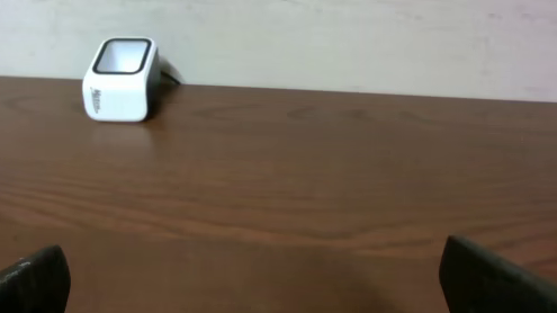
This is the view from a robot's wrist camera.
Which sits in front relative to the camera, pixel (x=68, y=52) or pixel (x=403, y=246)?
Options: pixel (x=68, y=52) | pixel (x=403, y=246)
-> pixel (x=403, y=246)
Along the viewing direction, how far away is pixel (x=199, y=14)?
Options: 0.156 m | 0.543 m | 0.291 m | 1.014 m
-> 0.543 m
Please tell me the depth of pixel (x=149, y=217) as seen from the camera.
Options: 0.485 m | 0.338 m
-> 0.338 m
